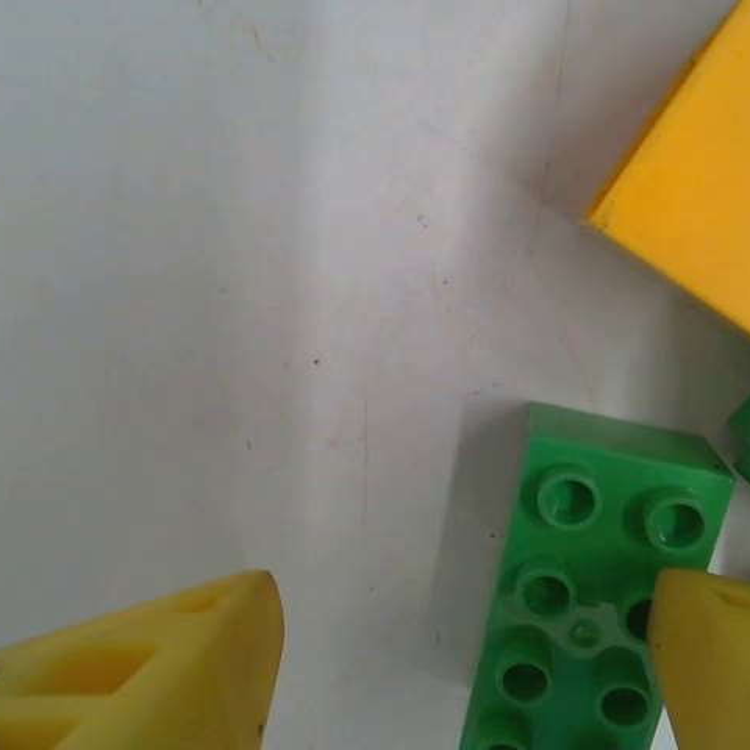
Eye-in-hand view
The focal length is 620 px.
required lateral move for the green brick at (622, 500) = Right.
